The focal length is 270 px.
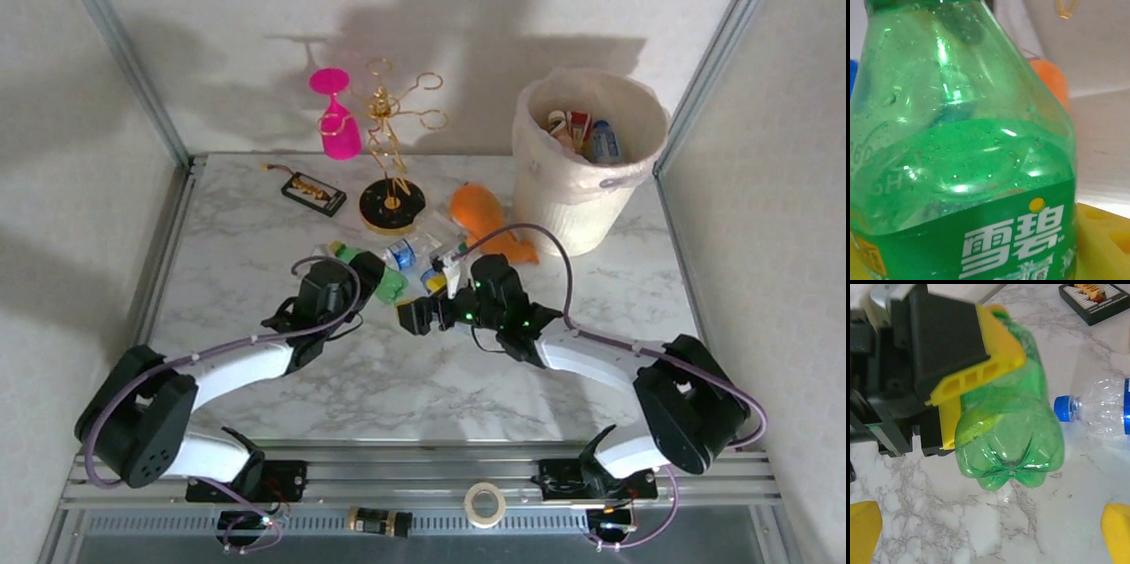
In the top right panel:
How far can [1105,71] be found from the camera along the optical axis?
0.591 meters

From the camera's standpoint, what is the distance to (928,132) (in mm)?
62

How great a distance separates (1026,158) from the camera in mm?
64

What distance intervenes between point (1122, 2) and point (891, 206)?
52.2 cm

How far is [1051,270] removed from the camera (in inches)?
2.57

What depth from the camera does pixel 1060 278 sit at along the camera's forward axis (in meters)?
0.068

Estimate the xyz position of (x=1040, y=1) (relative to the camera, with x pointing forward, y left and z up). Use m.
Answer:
(0.476, -0.092, 0.251)

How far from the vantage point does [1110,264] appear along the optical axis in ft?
0.206

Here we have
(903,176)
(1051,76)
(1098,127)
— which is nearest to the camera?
(903,176)

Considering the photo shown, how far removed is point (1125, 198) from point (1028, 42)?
1.009 feet

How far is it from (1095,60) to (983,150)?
1.907 ft

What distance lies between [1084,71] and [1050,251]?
604 millimetres

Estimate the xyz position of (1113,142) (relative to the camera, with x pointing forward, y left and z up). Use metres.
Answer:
(0.390, -0.177, -0.003)

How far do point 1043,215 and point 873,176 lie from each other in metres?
0.040

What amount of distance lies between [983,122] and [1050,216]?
0.088 ft

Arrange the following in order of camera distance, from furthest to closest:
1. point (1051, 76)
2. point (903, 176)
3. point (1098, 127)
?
point (1098, 127) → point (1051, 76) → point (903, 176)

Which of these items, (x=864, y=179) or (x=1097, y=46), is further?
(x=1097, y=46)

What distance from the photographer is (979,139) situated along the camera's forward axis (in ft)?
0.206

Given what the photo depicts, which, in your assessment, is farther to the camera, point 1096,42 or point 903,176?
point 1096,42

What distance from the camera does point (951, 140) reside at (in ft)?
0.203

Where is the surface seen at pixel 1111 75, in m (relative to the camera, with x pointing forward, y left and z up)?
(0.599, -0.270, 0.143)

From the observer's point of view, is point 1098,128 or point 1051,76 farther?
point 1098,128

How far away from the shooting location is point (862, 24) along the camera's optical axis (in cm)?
19.0
